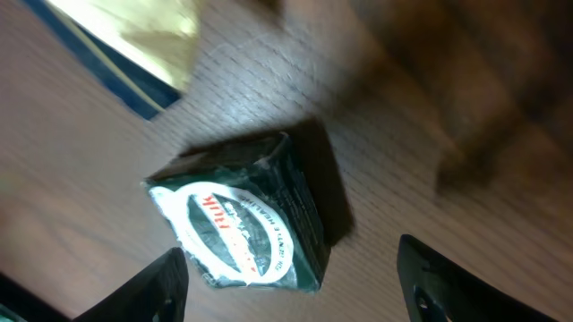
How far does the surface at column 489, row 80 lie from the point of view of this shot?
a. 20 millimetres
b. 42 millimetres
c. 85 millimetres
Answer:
c. 85 millimetres
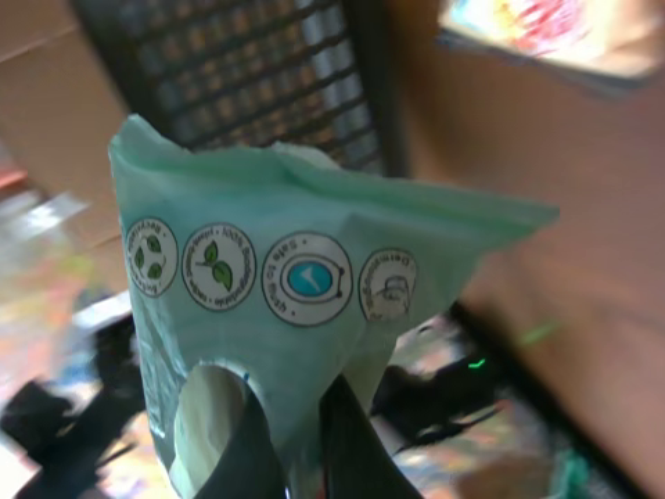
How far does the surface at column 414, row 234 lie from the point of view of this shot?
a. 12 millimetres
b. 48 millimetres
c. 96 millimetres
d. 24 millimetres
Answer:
c. 96 millimetres
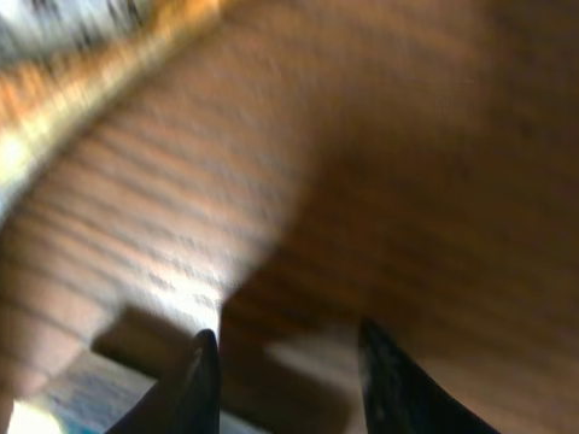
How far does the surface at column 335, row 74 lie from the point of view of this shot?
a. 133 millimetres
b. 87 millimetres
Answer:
b. 87 millimetres
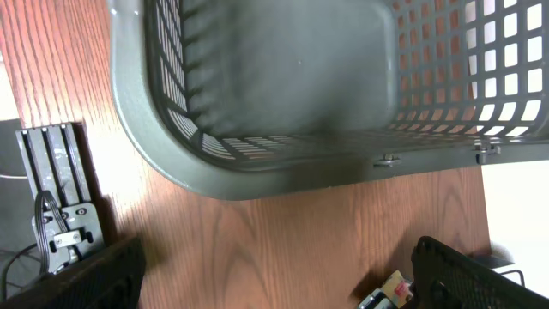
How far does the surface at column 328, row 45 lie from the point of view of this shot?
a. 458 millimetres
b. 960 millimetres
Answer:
a. 458 millimetres
